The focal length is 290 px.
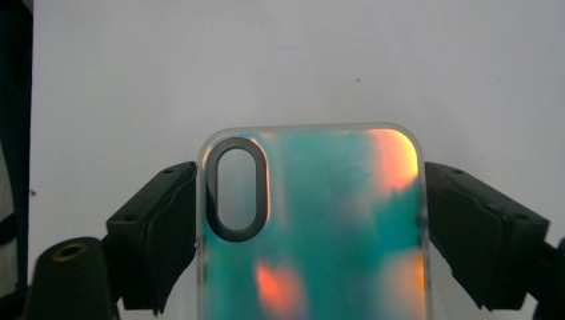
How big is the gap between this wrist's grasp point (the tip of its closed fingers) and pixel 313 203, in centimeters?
3.3

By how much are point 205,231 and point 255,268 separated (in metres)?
0.017

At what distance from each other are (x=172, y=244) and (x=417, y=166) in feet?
0.228

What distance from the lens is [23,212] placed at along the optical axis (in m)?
0.125

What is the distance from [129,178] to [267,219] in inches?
3.17

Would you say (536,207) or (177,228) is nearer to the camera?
(177,228)

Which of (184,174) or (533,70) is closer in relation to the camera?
(184,174)

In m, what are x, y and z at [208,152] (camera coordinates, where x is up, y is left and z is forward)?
(0.002, 0.020, 0.081)

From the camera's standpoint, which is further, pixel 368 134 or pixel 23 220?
pixel 23 220

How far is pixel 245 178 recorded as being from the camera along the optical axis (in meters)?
0.080

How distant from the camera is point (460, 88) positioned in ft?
0.467

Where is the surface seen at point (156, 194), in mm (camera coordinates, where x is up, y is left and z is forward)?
(-8, 31, 72)

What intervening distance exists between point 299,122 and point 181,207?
75 millimetres

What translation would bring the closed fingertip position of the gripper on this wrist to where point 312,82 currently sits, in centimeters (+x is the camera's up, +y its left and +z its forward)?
(4.7, -0.6, 3.0)

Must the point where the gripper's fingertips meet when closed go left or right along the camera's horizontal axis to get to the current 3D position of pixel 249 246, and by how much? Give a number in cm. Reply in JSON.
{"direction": "left", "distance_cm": 1.7}

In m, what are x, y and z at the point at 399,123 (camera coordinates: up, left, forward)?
(0.018, -0.056, 0.137)

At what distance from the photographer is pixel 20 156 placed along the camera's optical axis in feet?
0.430

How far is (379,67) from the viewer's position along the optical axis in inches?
5.71

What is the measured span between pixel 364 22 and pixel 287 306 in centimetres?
14.2

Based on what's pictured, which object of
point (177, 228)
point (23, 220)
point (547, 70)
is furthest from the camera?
point (547, 70)

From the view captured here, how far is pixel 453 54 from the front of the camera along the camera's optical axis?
5.83 inches

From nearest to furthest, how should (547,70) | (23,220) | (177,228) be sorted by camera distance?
(177,228) → (23,220) → (547,70)

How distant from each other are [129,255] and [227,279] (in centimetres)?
2.6

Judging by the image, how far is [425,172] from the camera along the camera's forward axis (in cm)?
8.9

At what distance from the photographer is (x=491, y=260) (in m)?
0.065

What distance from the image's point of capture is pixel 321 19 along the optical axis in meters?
0.153

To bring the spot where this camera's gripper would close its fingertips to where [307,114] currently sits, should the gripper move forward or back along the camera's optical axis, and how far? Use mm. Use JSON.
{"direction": "forward", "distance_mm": 25}
